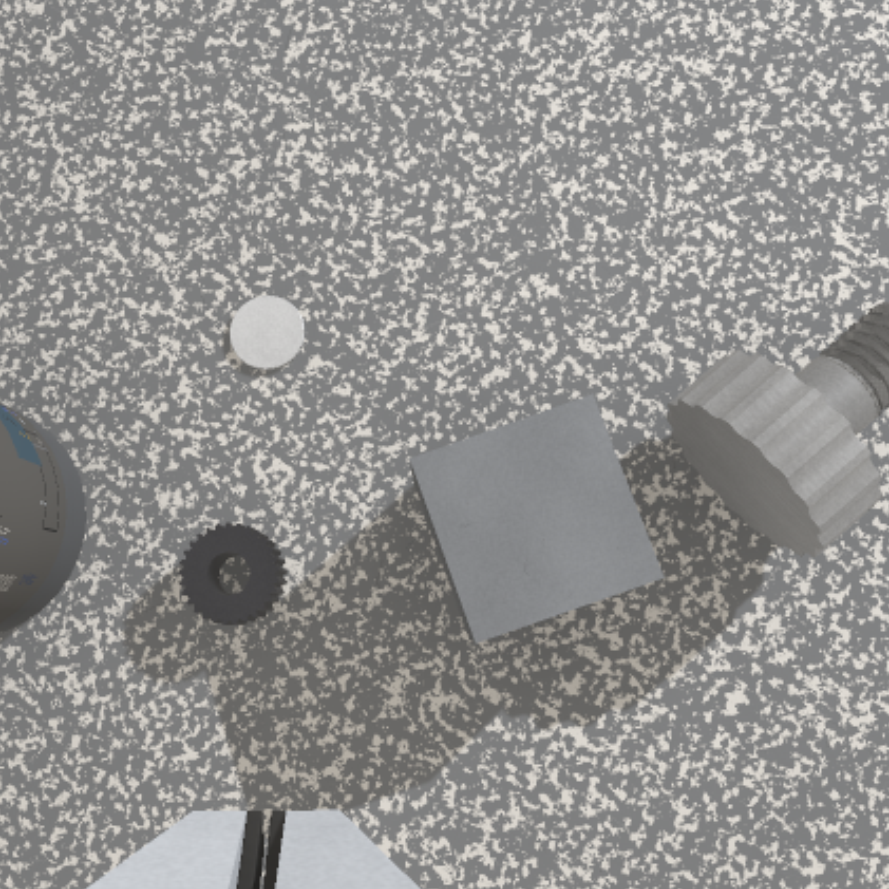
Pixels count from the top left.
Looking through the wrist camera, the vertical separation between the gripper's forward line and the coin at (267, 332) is 19 mm up.
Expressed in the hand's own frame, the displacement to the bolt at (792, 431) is 103 mm to the right, 13 mm up and 105 mm forward.
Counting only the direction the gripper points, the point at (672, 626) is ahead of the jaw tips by 127 mm.
